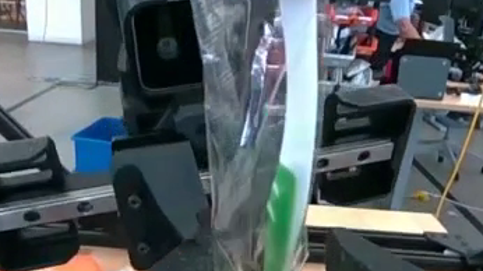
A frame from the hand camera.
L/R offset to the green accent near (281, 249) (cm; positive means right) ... 0.2
